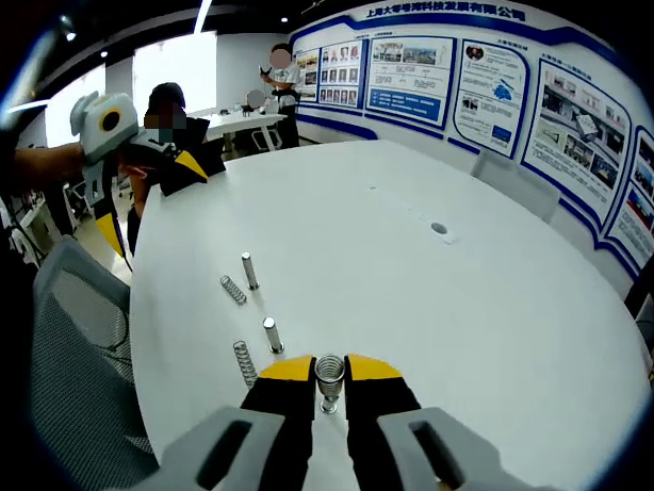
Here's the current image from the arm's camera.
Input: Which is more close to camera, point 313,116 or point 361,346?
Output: Between point 313,116 and point 361,346, the one more in the foreground is point 361,346.
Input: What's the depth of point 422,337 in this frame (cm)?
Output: Point 422,337 has a depth from the camera of 24.9 centimetres.
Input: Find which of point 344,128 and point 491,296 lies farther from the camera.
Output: Between point 344,128 and point 491,296, the object deeper in the scene is point 344,128.
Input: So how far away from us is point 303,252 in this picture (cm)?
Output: The picture puts point 303,252 at a depth of 36.7 centimetres.
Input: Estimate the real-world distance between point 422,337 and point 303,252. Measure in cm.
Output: As the crow flies, point 422,337 to point 303,252 is 22.3 centimetres.
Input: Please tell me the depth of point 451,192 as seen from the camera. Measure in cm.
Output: Seen from the camera, point 451,192 lies at a depth of 62.7 centimetres.
